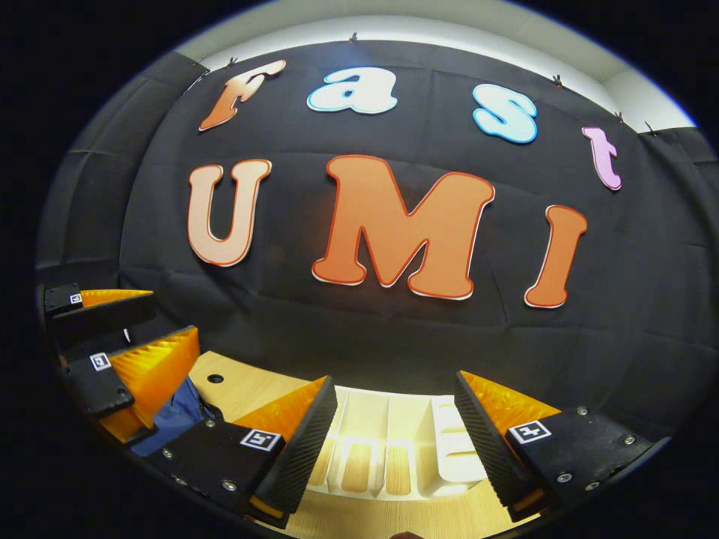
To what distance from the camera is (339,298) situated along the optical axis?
0.522 meters

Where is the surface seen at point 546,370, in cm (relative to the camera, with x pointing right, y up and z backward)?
(54.0, -33.8, -48.3)

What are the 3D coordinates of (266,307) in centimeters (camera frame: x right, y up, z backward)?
(-23.6, -10.5, -56.4)

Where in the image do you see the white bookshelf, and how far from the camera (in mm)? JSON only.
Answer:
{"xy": [392, 442], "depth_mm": 381}

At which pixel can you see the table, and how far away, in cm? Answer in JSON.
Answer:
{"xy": [242, 385], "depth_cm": 55.8}

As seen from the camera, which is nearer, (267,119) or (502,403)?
(502,403)

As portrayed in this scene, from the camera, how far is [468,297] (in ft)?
1.556

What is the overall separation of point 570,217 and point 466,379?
58.2 cm

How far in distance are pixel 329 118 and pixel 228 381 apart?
0.842 m

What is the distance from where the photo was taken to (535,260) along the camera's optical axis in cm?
43.8

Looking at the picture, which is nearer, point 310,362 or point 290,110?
point 290,110

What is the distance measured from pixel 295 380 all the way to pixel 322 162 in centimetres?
67.7

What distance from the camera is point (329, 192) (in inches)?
18.57

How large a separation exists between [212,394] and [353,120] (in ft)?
2.843

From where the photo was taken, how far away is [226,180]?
19.68 inches

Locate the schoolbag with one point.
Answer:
(178, 415)

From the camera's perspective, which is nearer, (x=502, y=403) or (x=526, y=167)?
(x=502, y=403)

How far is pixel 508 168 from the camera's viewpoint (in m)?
0.415

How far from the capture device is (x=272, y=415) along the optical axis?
0.088 meters

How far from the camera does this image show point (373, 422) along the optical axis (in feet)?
1.262
